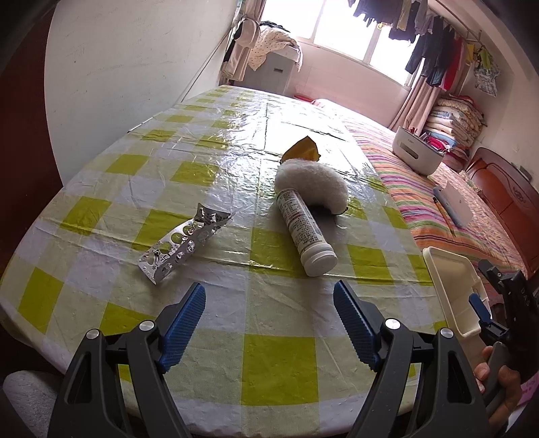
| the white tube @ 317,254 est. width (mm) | 27 |
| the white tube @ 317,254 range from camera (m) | 0.172 |
